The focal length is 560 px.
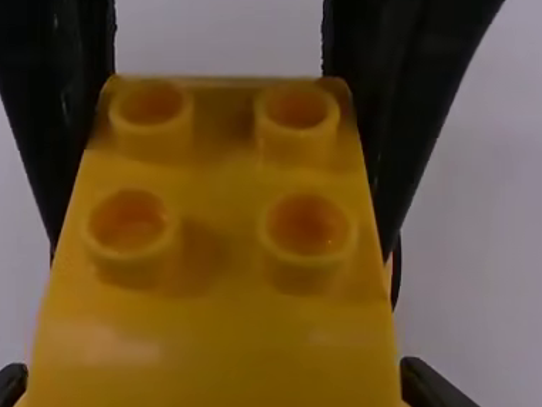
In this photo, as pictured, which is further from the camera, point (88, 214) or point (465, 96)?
point (465, 96)

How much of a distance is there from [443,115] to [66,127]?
1.78 inches

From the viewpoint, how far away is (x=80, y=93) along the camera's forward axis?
0.206ft

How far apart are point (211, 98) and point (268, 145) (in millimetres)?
11

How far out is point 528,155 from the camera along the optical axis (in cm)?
15.0

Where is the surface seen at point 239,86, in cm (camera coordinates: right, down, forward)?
(-0.4, -1.5, 7.2)

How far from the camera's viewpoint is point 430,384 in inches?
3.34

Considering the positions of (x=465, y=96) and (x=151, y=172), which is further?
(x=465, y=96)

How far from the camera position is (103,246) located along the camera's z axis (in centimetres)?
5.5

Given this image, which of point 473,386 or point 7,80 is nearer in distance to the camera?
point 7,80

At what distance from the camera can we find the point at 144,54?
174 mm

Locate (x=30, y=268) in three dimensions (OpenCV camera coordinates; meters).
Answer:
(-0.054, 0.015, 0.120)

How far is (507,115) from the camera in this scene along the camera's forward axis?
0.160 m

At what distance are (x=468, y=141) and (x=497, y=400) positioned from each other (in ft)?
0.230

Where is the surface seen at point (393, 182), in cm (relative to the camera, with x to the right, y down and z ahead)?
(1.6, -0.3, 7.5)

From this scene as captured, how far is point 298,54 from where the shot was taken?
17.6 centimetres

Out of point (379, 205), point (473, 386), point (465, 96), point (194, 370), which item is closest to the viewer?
point (194, 370)

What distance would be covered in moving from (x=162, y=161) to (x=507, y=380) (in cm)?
8.2

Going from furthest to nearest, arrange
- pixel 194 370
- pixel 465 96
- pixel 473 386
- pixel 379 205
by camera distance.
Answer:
pixel 465 96, pixel 473 386, pixel 379 205, pixel 194 370

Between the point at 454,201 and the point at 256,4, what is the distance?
0.101 metres

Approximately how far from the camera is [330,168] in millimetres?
66

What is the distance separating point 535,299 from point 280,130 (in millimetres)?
84

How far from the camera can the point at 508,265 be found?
0.128 metres
